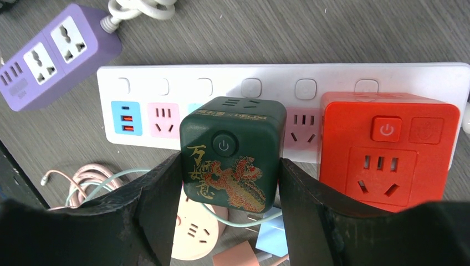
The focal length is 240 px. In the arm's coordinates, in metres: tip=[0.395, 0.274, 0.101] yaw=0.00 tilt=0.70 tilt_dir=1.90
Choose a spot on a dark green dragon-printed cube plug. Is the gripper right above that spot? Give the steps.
Dark green dragon-printed cube plug: at (232, 130)
Going straight down, the gripper lands at: (231, 160)
Gap right in the picture ≈ 0.006 m
Gap up in the picture ≈ 0.024 m
Picture right, in the arm's axes = (cos(yaw), sin(yaw)) = (cos(0.00), sin(0.00)) = (1.000, 0.000)
Picture up, in the arm's axes = (-sin(yaw), cos(yaw)) = (0.000, 1.000)
Move = gap right · picture right + gap up · picture up = 0.006 · (1.000, 0.000) + 0.024 · (0.000, 1.000) = (0.006, 0.024) m
Goal = tip + move = (0.395, 0.274) + (0.006, 0.024) = (0.401, 0.298) m
Distance to move = √(0.006² + 0.024²) = 0.025 m
Lined up (within 0.02 m)? 0.025 ≥ 0.02, so no
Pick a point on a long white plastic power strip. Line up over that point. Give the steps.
Long white plastic power strip: at (294, 84)
Going straight down, the gripper lands at: (231, 160)
Gap right in the picture ≈ 0.034 m
Gap up in the picture ≈ 0.046 m
Picture right, in the arm's axes = (cos(yaw), sin(yaw)) = (cos(0.00), sin(0.00)) = (1.000, 0.000)
Picture up, in the arm's axes = (-sin(yaw), cos(yaw)) = (0.000, 1.000)
Move = gap right · picture right + gap up · picture up = 0.034 · (1.000, 0.000) + 0.046 · (0.000, 1.000) = (0.034, 0.046) m
Goal = tip + move = (0.395, 0.274) + (0.034, 0.046) = (0.429, 0.320) m
Distance to move = √(0.034² + 0.046²) = 0.057 m
Already lined up (within 0.02 m)? 0.057 ≥ 0.02, so no
